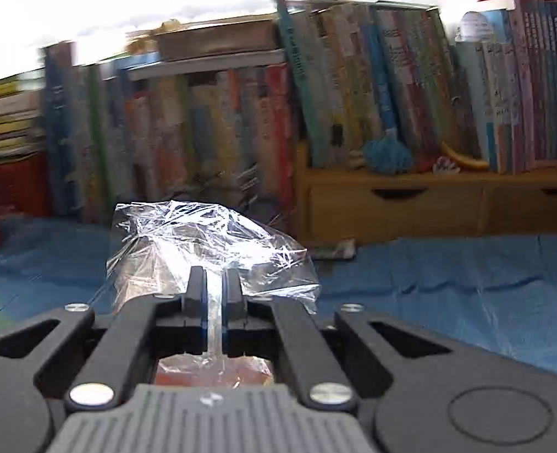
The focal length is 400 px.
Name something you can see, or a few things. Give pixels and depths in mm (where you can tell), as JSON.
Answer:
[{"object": "blue cloth", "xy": [464, 284], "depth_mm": 421}, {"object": "orange packet", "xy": [211, 370]}, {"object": "crumpled clear plastic bag", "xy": [207, 251]}]

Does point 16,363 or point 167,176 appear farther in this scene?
point 167,176

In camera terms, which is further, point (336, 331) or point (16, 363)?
point (336, 331)

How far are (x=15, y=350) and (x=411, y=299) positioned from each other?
396mm

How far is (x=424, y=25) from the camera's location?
47.4 cm

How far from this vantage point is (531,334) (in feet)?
1.096

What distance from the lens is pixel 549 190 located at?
0.481 metres

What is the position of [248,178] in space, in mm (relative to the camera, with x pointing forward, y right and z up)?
(537, -39, 63)

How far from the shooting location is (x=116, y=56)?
0.498 m

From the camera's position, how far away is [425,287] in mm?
425

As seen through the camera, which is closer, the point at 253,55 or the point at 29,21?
the point at 253,55

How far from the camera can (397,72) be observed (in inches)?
19.89

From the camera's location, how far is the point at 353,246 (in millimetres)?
517

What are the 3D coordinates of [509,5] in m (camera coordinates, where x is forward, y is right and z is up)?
(0.415, 0.315, 0.268)

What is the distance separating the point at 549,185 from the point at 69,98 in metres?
0.666

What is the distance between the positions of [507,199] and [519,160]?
0.179 feet

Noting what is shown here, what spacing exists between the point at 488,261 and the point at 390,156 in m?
0.182

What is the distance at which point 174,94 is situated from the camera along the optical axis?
510mm
